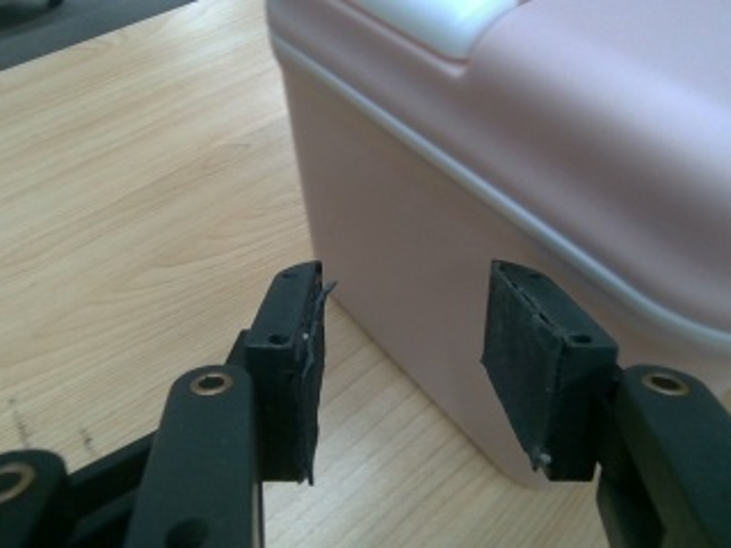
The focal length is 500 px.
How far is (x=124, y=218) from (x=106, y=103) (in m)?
0.111

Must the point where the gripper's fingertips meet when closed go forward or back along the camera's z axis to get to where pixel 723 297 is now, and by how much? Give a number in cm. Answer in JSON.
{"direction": "back", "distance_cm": 4.4}

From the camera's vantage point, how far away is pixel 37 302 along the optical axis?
0.774ft

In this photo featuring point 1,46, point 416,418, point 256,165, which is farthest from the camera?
point 1,46

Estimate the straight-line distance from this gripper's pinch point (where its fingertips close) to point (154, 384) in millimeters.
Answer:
146

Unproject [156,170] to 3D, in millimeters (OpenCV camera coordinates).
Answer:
(-124, -62, 291)

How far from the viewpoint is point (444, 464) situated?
19.5 cm

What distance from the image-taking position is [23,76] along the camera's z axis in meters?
0.347

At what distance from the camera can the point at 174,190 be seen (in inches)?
11.05

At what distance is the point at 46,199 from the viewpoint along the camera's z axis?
276 millimetres

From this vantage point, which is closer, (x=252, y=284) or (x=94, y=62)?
(x=252, y=284)

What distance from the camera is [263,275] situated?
9.72 inches

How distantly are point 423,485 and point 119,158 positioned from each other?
25.1 cm

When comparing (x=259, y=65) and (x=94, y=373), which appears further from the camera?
(x=259, y=65)

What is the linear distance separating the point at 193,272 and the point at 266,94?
15.0cm

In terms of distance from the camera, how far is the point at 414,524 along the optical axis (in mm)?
183

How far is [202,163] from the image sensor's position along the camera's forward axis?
29.4 cm

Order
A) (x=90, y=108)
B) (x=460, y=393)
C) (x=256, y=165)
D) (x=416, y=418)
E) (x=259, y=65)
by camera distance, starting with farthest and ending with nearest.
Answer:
(x=259, y=65)
(x=90, y=108)
(x=256, y=165)
(x=416, y=418)
(x=460, y=393)

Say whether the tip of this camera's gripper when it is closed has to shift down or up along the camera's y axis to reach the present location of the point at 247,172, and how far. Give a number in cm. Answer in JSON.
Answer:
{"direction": "up", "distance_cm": 6.7}

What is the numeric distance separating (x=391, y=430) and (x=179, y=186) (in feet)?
0.599

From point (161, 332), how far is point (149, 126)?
0.156m

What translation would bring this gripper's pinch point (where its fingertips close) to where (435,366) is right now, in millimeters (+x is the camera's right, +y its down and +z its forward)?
(19, 27, 72)

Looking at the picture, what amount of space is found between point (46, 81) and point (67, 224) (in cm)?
15.0

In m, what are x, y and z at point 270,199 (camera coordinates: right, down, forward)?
(-0.053, -0.042, 0.277)

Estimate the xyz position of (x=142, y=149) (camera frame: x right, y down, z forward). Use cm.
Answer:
(-13.7, -7.7, 30.1)

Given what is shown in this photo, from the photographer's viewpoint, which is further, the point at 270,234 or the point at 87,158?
the point at 87,158

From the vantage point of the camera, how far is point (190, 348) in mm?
223
